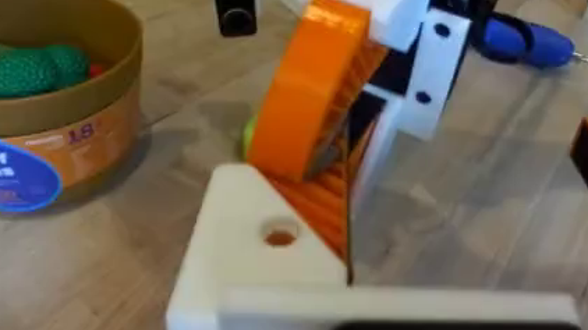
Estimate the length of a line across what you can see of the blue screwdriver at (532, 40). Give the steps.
Real size ≈ 4.5 cm
Opposite edges: (526, 63), (537, 25)
Size in pixels = √((537 − 526)² + (63 − 25)²) = 40 px
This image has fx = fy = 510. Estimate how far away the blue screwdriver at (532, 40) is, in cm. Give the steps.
Depth = focal length × real size / size in pixels = 510 × 4.5 / 40 = 57.4 cm
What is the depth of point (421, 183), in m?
0.42
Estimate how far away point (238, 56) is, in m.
0.52
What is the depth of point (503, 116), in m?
0.52
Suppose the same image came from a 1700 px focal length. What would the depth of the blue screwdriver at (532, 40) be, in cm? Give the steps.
Depth = focal length × real size / size in pixels = 1700 × 4.5 / 40 = 191.2 cm
